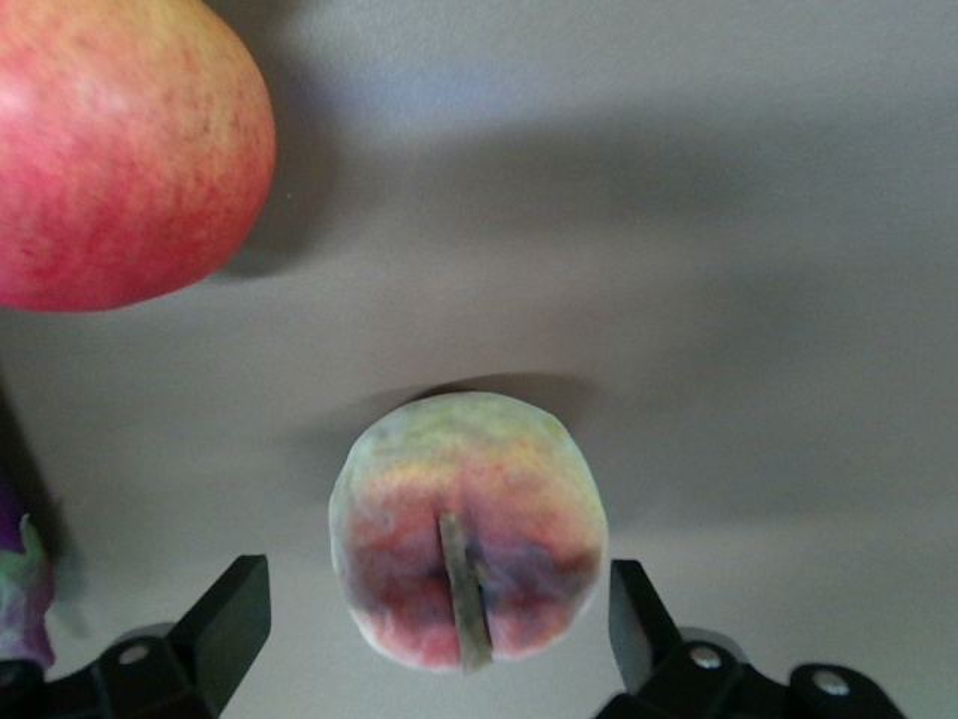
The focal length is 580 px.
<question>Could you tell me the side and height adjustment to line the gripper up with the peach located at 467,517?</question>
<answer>It needs 7 millimeters right and 26 millimeters up.</answer>
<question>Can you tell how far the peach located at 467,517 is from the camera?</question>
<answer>The camera is 138 millimeters from the peach located at 467,517.</answer>
